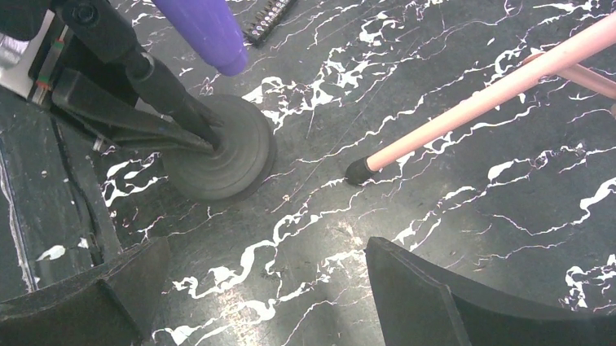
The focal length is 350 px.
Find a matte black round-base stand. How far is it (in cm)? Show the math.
Position in the image: (226, 155)
Opposite edges: (188, 197), (257, 108)
Size in pixels = √((257 − 188)² + (197 − 108)²) = 113 px
Physical size ≈ 10.4 cm
Depth = focal length × physical size ÷ size in pixels = 350 × 10.4 ÷ 113 = 32.2 cm
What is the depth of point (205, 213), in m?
0.336
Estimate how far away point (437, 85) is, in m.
0.337
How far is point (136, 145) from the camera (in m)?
0.291
